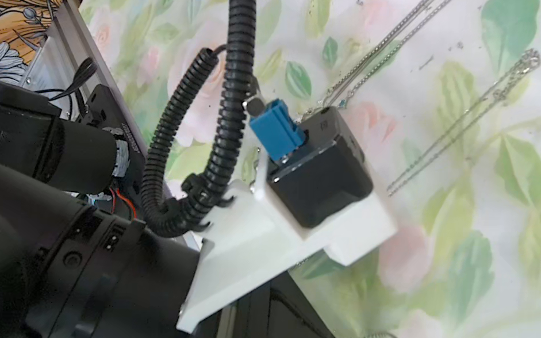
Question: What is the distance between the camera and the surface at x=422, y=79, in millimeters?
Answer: 231 millimeters or so.

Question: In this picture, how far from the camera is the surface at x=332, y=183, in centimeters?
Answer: 13.1 centimeters or so.

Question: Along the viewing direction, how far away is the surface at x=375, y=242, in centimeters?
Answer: Somewhere near 14.2 centimeters.

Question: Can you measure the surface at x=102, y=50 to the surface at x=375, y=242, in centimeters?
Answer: Looks like 45.4 centimeters.

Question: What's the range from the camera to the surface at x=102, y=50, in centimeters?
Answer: That's 49.4 centimeters.

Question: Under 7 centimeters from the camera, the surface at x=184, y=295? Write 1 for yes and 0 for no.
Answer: 0

